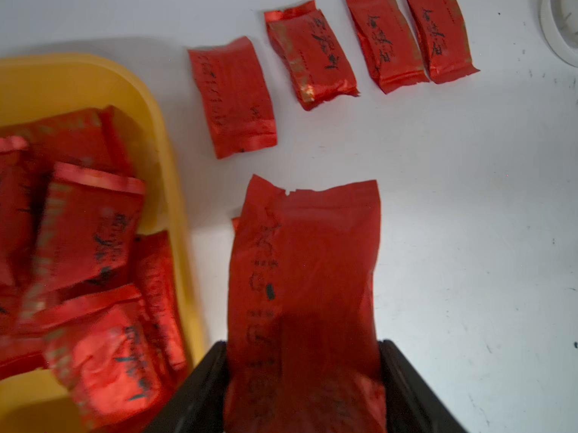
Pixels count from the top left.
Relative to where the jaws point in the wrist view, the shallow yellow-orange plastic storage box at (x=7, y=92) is 8 cm up.
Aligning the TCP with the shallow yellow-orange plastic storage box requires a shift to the left.
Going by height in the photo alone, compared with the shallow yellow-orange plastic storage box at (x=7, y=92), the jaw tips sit lower.
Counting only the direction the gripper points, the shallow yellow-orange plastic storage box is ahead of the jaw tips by 10 cm.
